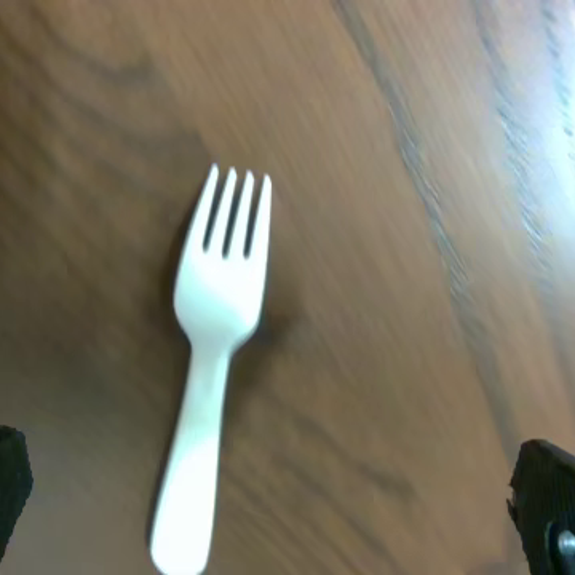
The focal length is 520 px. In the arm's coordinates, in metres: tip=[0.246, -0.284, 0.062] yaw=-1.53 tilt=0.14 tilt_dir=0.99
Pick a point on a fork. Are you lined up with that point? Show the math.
Fork: at (224, 265)
Where the gripper would land: (295, 312)
Error right in the image ≈ -0.021 m
Error up in the image ≈ 0.017 m
Image right, in the arm's axes = (cos(yaw), sin(yaw)) = (cos(-1.53), sin(-1.53)) = (0.041, -0.999)
Image up, in the arm's axes = (-sin(yaw), cos(yaw)) = (0.999, 0.041)
Move = error right × image right + error up × image up = -0.021 × (0.041, -0.999) + 0.017 × (0.999, 0.041) = (0.016, 0.022) m
Target = tip + move = (0.246, -0.284) + (0.016, 0.022) = (0.262, -0.262) m
Length of the move = √(0.016² + 0.022²) = 0.027 m
Lined up (within 0.02 m)? 0.027 ≥ 0.02, so no
